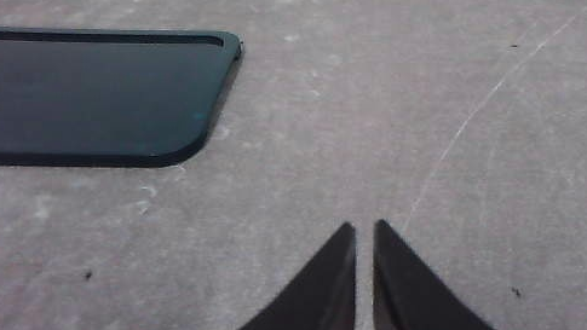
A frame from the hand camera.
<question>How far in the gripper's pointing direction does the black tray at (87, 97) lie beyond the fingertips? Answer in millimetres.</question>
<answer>241 mm</answer>
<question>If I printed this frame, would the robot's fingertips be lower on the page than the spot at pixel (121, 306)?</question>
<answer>no</answer>
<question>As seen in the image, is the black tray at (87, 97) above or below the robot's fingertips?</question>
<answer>above</answer>
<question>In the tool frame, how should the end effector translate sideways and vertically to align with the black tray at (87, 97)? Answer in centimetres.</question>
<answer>18.4 cm to the left, 5.3 cm down</answer>
